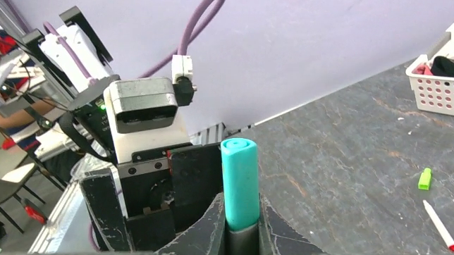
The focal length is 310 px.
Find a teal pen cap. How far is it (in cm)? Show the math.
Pixel: (238, 148)
Opposite edges: (238, 138), (243, 228)
Span in pixels = sqrt((243 - 238)^2 + (228 - 138)^2) = 90 px
Real span: about 3.2 cm
Distance from the camera = focal length * real span / span in pixels = 310 * 3.2 / 90 = 11.0 cm
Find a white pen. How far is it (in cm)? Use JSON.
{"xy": [442, 229], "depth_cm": 39.0}
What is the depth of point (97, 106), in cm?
26.5
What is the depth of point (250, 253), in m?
0.109
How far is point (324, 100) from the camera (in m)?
0.733
